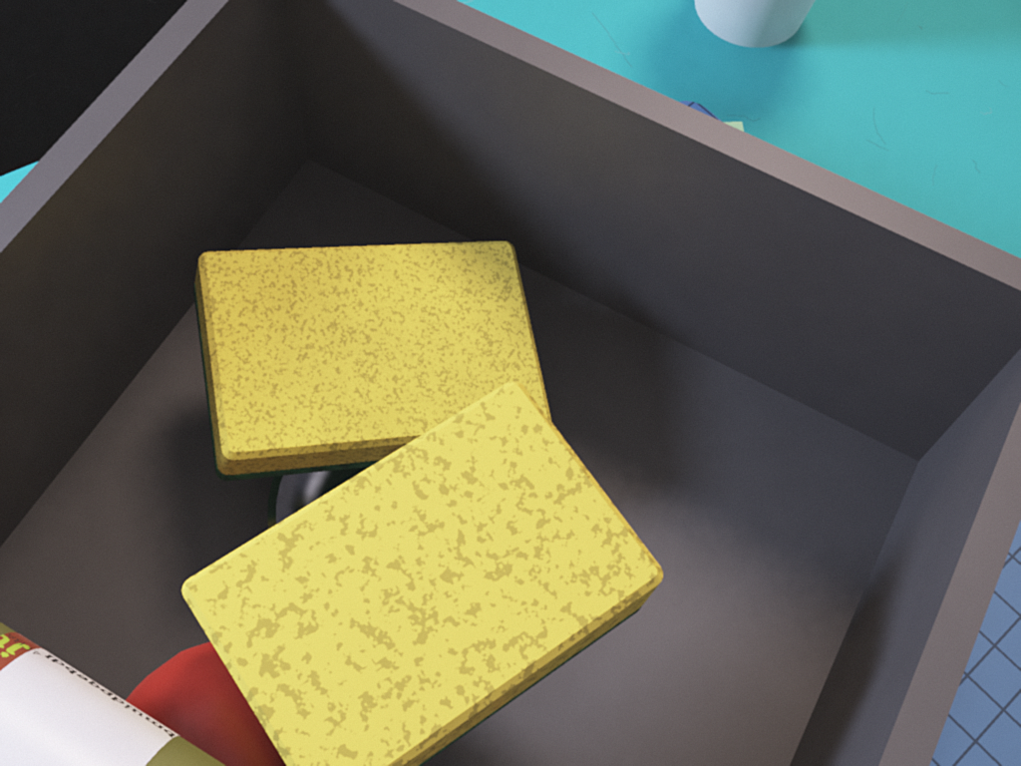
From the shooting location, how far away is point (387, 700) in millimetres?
306

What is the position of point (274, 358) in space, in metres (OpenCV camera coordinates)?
(-0.078, -0.008, 0.402)

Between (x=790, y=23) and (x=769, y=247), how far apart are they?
0.616ft

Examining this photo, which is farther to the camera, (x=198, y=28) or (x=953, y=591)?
(x=198, y=28)

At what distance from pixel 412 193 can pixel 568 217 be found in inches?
3.01

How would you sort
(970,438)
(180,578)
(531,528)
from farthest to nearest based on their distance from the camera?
(180,578)
(970,438)
(531,528)

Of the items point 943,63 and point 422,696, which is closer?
point 422,696

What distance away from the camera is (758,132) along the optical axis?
0.54 meters

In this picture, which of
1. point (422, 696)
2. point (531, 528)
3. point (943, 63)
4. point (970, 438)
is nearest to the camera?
point (422, 696)

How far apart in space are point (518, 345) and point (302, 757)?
0.18 m

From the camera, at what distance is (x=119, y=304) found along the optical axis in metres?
0.43

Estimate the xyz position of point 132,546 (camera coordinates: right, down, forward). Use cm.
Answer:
(-13.5, 5.8, 43.6)

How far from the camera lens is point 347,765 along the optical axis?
299 millimetres

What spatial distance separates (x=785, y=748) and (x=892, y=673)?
9.4cm

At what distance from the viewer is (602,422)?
0.47 meters

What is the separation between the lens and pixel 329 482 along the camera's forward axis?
44.7cm

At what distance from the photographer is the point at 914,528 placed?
0.41m

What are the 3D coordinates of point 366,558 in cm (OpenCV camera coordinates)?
(-3.8, 4.6, 32.0)

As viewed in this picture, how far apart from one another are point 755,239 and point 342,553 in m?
0.18

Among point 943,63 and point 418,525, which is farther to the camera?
point 943,63

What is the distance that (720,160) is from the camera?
15.26 inches

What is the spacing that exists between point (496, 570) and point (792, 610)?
0.16m

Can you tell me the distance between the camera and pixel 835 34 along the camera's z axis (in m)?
0.57
